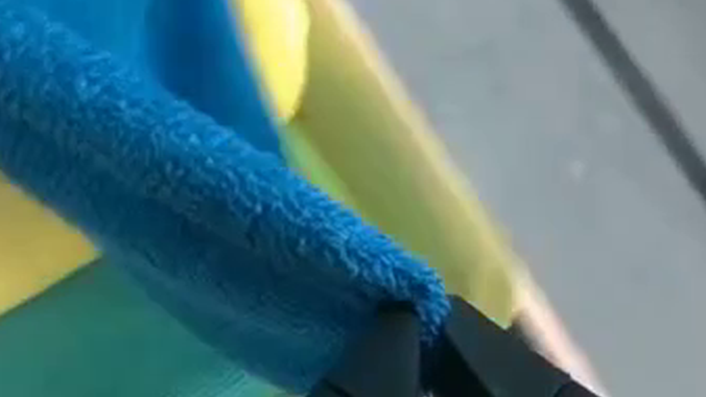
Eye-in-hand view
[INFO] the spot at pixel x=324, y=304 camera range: 10.1 cm
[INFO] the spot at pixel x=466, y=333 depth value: 8.8 cm
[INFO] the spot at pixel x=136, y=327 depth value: 22.2 cm
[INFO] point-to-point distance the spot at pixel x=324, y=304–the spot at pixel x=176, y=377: 13.9 cm
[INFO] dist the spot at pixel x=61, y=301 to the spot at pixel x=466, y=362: 17.4 cm
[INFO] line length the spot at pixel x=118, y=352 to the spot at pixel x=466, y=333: 16.1 cm
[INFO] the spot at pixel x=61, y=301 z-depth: 21.8 cm
